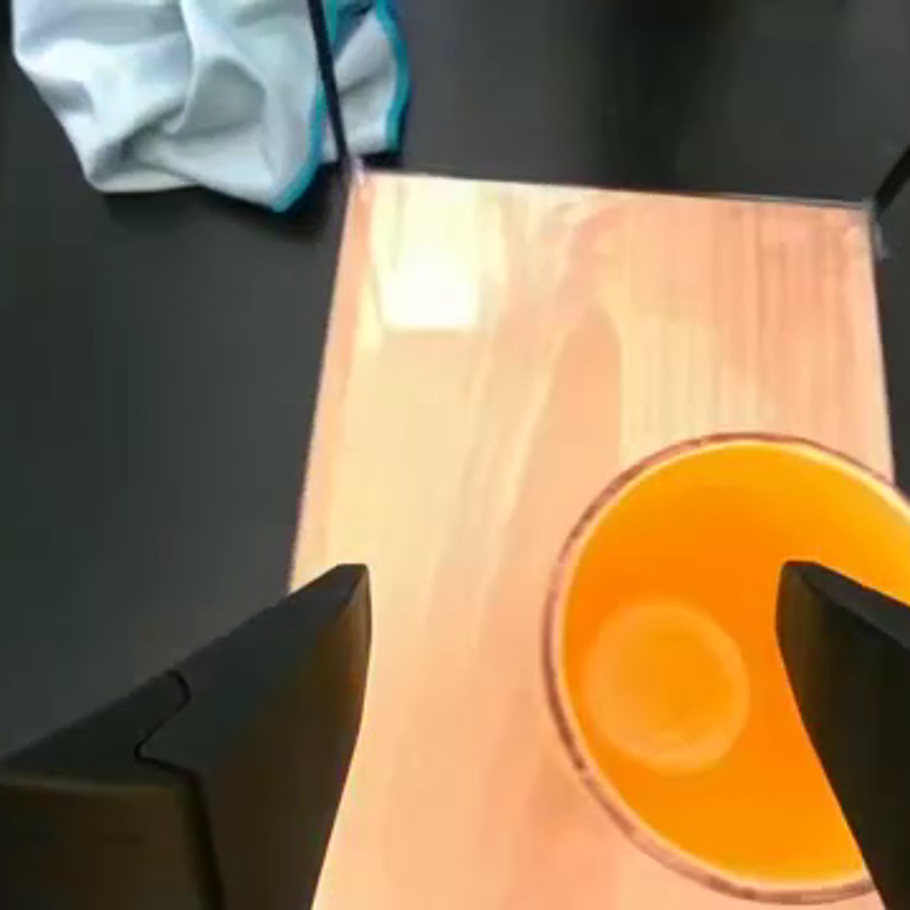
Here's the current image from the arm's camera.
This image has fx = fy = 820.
**Question:** From which side should air be blown at the orange mug to move it away from the photo's middle, right or left?
**Answer:** Left

**Question:** To tow the orange mug toward the nearer side edge of the picture, do you pull it left?
**Answer:** No

